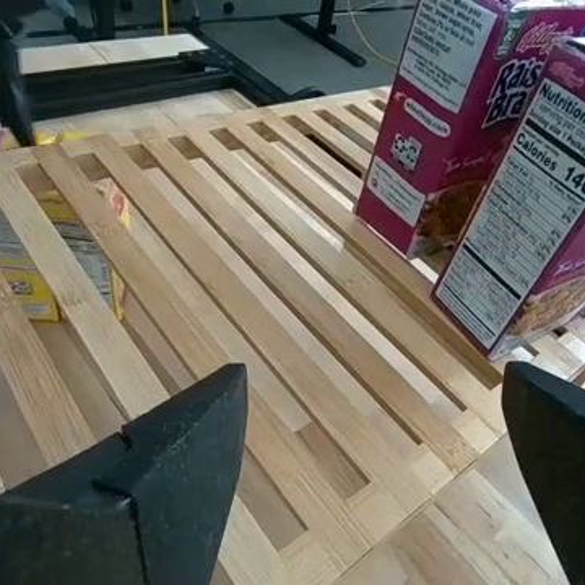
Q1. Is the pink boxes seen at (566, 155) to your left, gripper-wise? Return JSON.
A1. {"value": false}

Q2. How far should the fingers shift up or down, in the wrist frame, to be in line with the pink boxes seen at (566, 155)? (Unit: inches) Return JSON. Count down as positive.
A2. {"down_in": -1.5}

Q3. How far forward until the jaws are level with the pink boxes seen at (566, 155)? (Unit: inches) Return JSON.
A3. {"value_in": 3.2}

